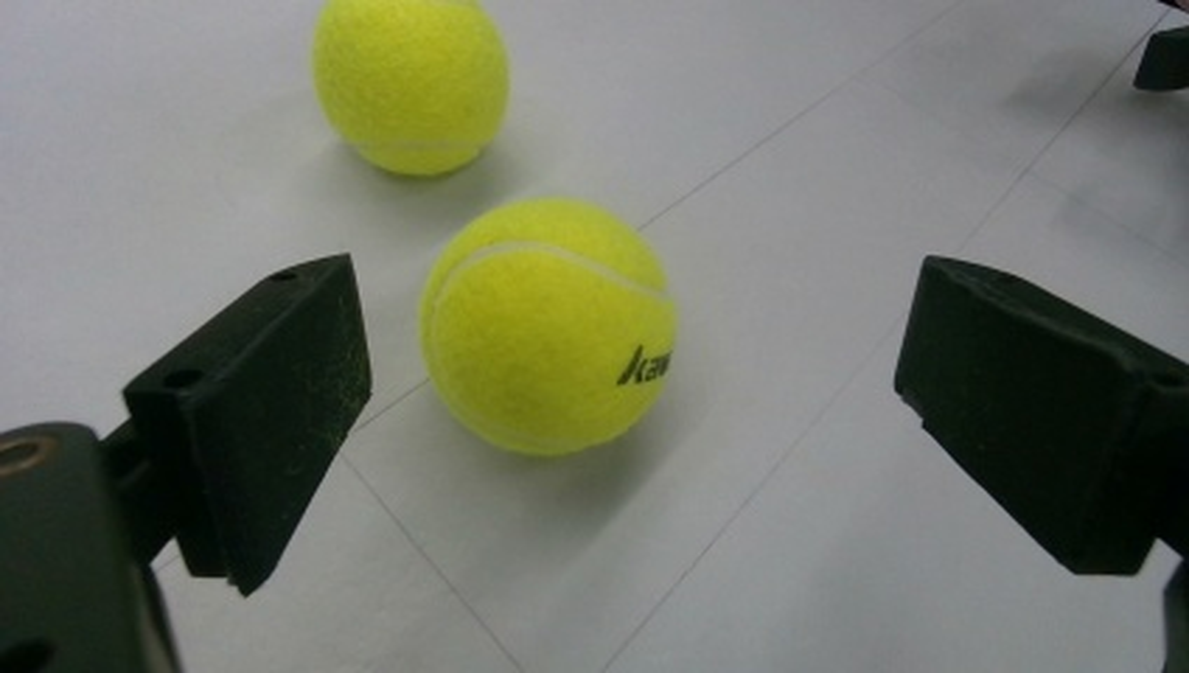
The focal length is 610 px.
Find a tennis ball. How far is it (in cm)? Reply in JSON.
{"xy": [548, 304], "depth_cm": 13.1}
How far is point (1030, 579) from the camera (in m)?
0.176
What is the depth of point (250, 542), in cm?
6.8
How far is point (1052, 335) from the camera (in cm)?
7.0
